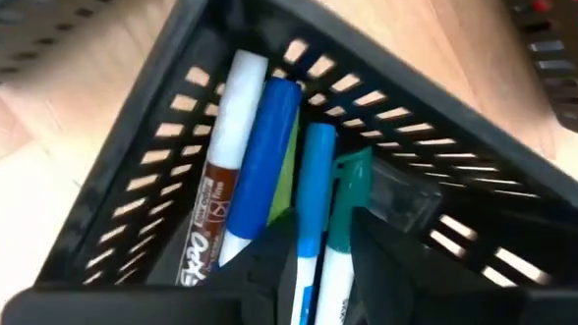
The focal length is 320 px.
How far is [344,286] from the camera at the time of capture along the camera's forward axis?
0.356 ft

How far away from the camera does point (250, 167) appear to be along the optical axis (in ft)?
0.307

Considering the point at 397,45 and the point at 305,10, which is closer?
the point at 305,10

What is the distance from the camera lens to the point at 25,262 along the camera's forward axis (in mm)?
113

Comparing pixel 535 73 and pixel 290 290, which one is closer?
pixel 290 290

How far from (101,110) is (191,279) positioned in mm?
63

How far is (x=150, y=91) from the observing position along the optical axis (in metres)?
0.070

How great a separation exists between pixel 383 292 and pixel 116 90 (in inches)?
3.98

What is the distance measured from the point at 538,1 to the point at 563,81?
0.027 metres

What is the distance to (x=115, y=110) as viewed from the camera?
10.6cm

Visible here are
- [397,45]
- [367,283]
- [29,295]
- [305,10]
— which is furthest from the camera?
[397,45]

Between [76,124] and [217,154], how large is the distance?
5.1cm

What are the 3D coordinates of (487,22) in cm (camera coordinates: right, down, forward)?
(7.0, -4.9, 11.0)

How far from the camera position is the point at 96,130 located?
4.19 inches

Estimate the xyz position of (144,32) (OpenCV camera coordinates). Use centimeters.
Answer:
(-4.6, -4.2, 10.2)

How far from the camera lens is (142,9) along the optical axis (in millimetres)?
101

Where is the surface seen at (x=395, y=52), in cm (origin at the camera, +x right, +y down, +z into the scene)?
(3.7, -3.8, 10.9)

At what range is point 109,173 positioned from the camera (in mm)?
72

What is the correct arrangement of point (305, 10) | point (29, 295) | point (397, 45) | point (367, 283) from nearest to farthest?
point (29, 295) → point (305, 10) → point (367, 283) → point (397, 45)

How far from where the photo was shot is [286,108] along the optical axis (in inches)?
3.82

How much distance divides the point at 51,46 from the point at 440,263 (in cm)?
12.8

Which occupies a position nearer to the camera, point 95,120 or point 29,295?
point 29,295

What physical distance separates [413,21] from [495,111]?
4.6 centimetres
